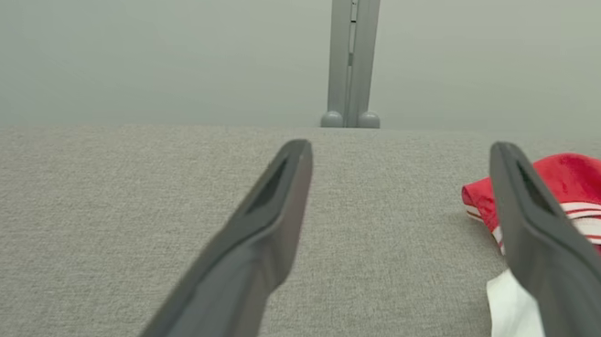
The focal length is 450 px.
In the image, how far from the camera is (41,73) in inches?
30.09

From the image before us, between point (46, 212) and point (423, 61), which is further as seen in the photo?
point (423, 61)

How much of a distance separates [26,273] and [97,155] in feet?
0.473

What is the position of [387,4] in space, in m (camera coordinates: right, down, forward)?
(0.142, -0.274, 0.707)

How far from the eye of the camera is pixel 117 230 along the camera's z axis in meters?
0.328

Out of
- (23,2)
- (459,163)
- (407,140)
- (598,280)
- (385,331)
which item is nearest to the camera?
(598,280)

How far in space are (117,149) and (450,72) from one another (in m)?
0.571

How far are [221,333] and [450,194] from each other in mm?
317

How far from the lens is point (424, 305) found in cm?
26.5

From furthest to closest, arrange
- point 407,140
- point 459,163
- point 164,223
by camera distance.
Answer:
point 407,140, point 459,163, point 164,223

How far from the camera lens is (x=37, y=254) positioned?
31.1cm

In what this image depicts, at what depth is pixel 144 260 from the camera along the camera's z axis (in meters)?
0.303

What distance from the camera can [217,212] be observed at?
341 millimetres

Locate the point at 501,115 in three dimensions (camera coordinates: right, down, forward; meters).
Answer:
(0.393, -0.103, 0.818)

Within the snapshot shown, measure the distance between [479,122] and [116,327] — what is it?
73.3 centimetres

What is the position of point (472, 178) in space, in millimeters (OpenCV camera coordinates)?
(153, 9, 380)

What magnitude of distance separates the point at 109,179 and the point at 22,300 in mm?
122

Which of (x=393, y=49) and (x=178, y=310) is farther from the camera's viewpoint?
(x=393, y=49)

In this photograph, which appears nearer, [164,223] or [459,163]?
[164,223]

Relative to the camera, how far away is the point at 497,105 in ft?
2.642

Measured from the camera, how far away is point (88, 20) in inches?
28.41

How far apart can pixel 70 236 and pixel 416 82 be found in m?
0.613

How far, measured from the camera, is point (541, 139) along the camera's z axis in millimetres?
477
